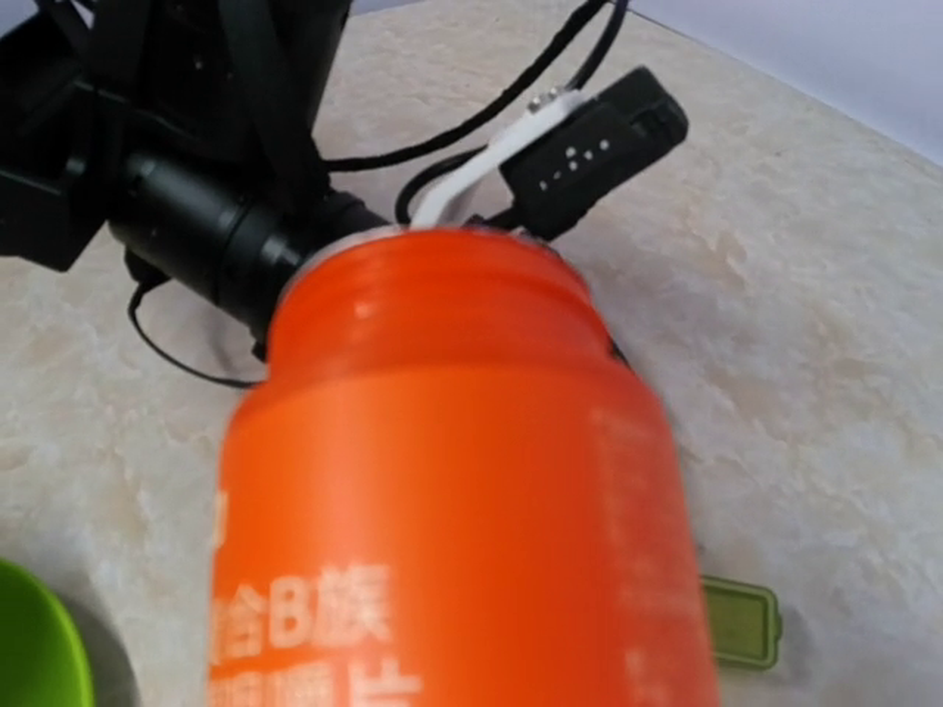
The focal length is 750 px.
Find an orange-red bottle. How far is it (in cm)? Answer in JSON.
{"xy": [453, 519], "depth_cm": 5.5}
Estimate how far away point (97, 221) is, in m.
0.238
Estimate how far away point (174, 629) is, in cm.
24.0
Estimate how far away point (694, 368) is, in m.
0.322
